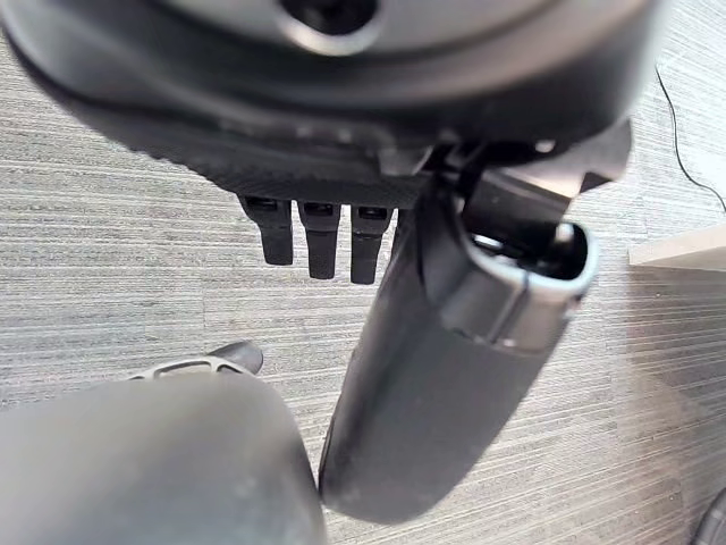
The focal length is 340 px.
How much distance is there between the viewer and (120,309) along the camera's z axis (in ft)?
1.877

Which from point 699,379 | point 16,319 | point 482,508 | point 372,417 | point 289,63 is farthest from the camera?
point 699,379

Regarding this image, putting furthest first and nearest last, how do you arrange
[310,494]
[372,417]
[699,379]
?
[699,379] → [310,494] → [372,417]

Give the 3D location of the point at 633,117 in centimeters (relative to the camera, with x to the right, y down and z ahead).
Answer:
(82.6, -54.6, 112.1)

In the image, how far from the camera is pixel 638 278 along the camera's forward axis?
100.9 cm

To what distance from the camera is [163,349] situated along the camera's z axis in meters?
0.582

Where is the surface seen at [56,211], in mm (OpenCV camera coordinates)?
(-524, -121, 561)

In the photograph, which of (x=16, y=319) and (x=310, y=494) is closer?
(x=310, y=494)

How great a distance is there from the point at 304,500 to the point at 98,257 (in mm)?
643

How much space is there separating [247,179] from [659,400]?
4.106 feet

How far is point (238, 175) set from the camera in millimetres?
76

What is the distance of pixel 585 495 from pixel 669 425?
360 mm

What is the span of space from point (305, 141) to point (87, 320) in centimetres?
68.5

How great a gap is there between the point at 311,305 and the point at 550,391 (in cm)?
61.5

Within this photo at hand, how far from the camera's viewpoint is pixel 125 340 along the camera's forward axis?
0.569 m

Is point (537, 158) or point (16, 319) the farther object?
point (16, 319)

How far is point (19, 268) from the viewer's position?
0.537 meters

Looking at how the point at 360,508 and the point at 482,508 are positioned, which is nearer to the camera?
the point at 360,508

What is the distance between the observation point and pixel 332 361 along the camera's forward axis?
0.675m

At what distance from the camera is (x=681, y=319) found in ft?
3.438

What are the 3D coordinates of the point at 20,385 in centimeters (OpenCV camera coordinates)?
(-54.6, 15.1, 52.2)

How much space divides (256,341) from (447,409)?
620mm

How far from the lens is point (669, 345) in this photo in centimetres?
101.3
